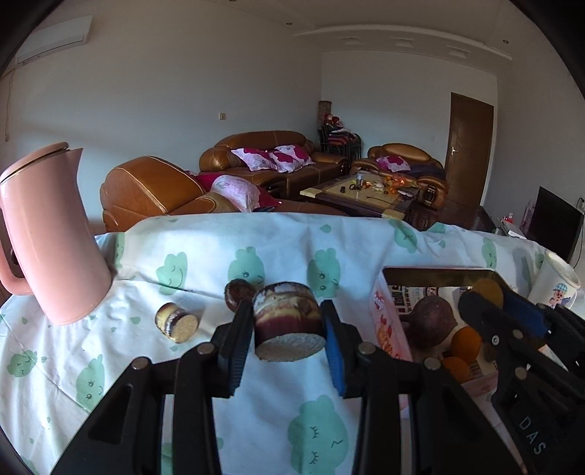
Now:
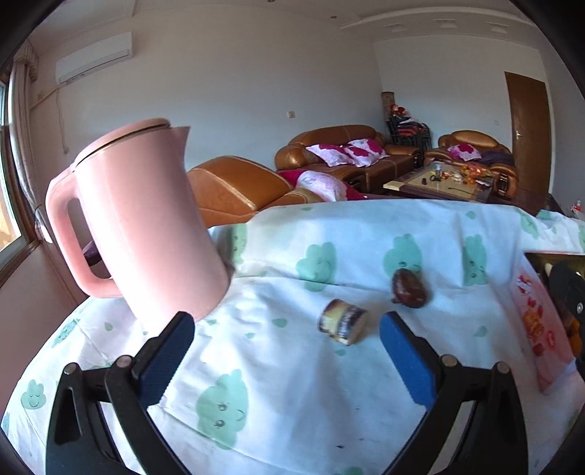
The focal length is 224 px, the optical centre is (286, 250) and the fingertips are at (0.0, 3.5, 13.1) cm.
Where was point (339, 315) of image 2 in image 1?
[167, 316]
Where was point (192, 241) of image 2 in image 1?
[79, 248]
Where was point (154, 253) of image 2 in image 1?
[50, 258]
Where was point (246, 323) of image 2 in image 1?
[112, 319]
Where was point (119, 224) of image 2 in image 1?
[28, 234]
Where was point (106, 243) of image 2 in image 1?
[19, 249]
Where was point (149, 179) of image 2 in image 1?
[47, 198]
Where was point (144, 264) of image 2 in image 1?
[44, 267]
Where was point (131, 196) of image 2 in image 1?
[35, 212]
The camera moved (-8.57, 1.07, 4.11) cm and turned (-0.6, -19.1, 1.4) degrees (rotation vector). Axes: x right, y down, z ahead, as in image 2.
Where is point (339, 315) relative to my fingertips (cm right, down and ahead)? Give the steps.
Same point in image 1: (167, 316)
Lens distortion: too large to triangulate
Depth: about 16.5 cm
Right of the camera: about 4.2 cm
Down from the camera: about 5.1 cm
Offset = (right, down, depth) - fingertips = (4.2, 5.1, 16.5) - (0.0, 3.5, 13.1) = (4.2, 1.6, 3.4) cm
Would closing now pinch that exact spot? no
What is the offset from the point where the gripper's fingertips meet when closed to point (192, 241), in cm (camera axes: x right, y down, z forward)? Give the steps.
Same point in image 1: (79, 248)
Lens distortion: too large to triangulate
Depth: about 22.2 cm
Right of the camera: about -9.9 cm
Down from the camera: about -0.9 cm
Offset = (right, down, depth) - fingertips = (-9.9, -0.9, 22.2) - (0.0, 3.5, 13.1) = (-9.9, -4.4, 9.1) cm
Would closing now pinch that exact spot? no
